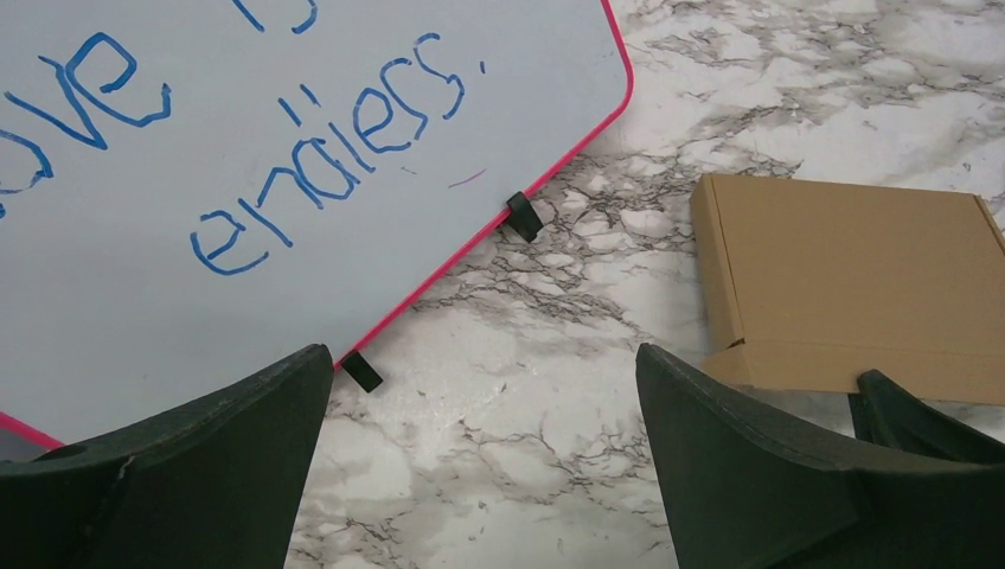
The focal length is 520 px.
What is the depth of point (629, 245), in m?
0.381
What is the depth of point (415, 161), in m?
0.311
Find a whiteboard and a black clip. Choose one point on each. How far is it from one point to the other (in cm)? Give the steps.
Whiteboard: at (267, 151), depth ≈ 26.7 cm
Black clip: at (525, 219), depth ≈ 35.4 cm
Gap in the image plane ≈ 14.0 cm
Depth gap = 35.4 - 26.7 = 8.7 cm
Distance = sqrt(gap in the image plane^2 + depth gap^2) = sqrt(14.0^2 + 8.7^2) = 16.5 cm
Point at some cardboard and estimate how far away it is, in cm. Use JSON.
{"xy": [852, 272], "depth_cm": 32.3}
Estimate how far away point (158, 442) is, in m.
0.078
